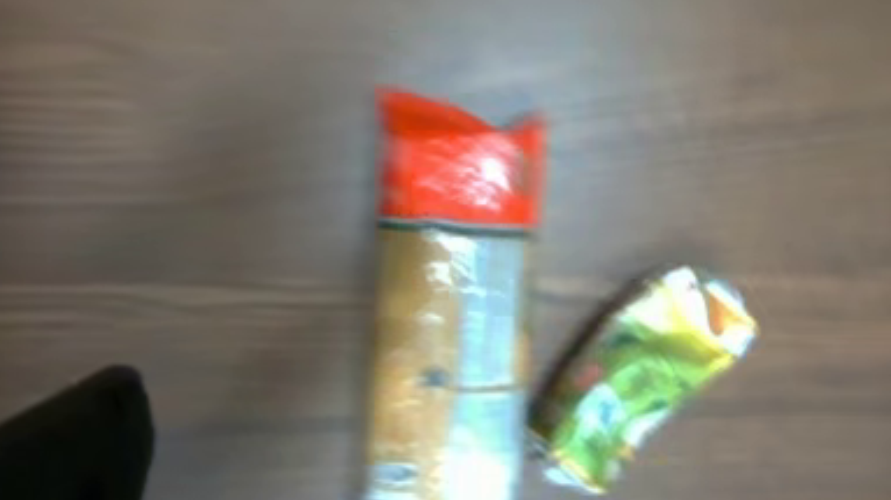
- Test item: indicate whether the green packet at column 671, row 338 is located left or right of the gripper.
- right
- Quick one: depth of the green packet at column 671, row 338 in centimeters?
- about 40.0 cm
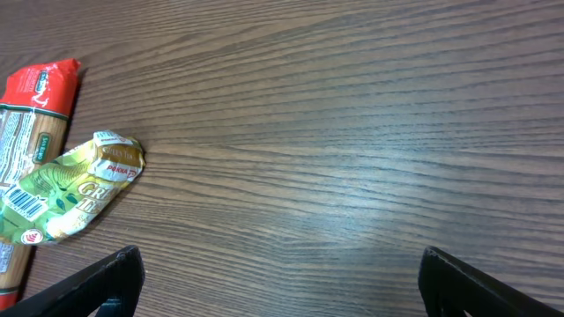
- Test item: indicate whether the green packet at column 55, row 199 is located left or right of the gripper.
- left
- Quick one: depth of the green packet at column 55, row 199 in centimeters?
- about 25.1 cm
